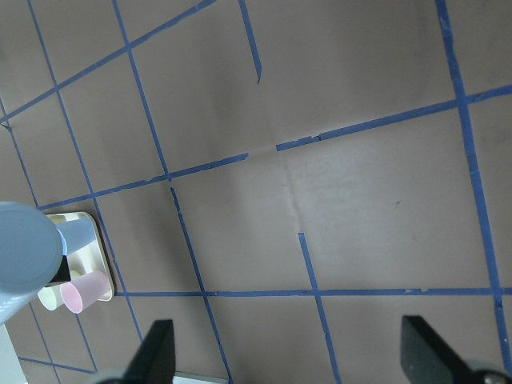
Input: Does the width of the cup at pixel (84, 290) exceed 3 centimeters?
Output: Yes.
Input: For this image, determine the depth of the cup at pixel (84, 290).
Output: 81.2 centimeters.
